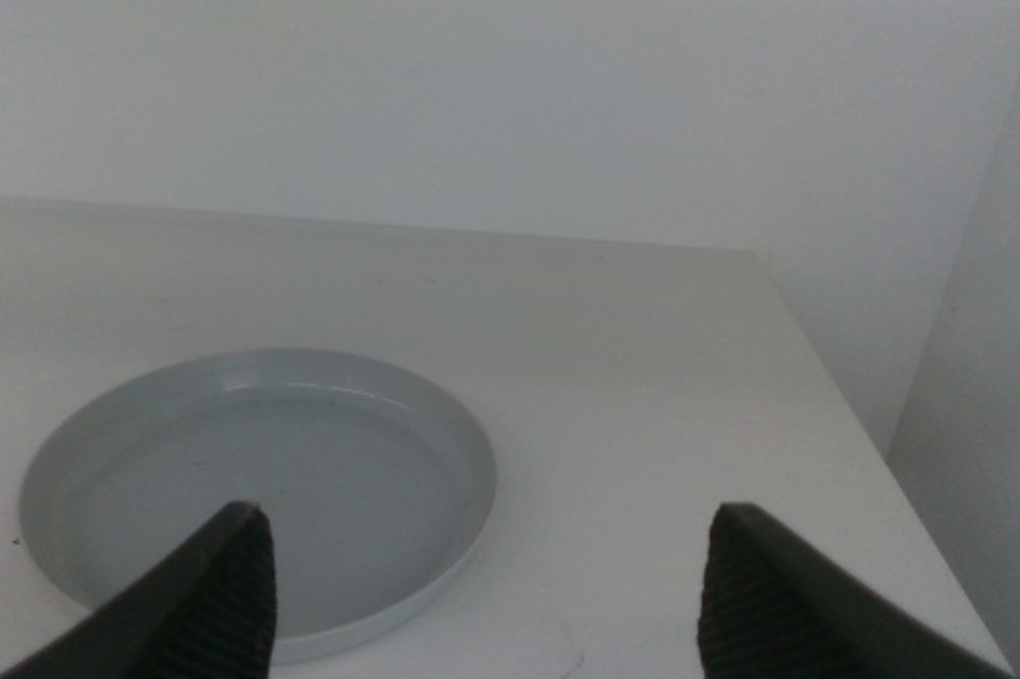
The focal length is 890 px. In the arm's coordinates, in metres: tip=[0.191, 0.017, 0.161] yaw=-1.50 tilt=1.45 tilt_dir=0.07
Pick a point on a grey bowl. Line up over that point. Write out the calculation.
Grey bowl: pixel (261, 490)
Where the gripper would land: below the picture
Error right in the picture ≈ -0.080 m
Error up in the picture ≈ 0.218 m
Picture right, in the arm's axes = (cos(yaw), sin(yaw)) = (cos(-1.50), sin(-1.50)) = (0.071, -0.997)
Picture up, in the arm's axes = (-sin(yaw), cos(yaw)) = (0.997, 0.071)
Move = error right · picture right + error up · picture up = -0.080 · (0.071, -0.997) + 0.218 · (0.997, 0.071) = (0.212, 0.095) m
New position = tip + move = (0.191, 0.017) + (0.212, 0.095) = (0.403, 0.112) m
Distance to move = √(0.212² + 0.095²) = 0.232 m
Already lined up (within 0.02 m)? 0.232 ≥ 0.02, so no
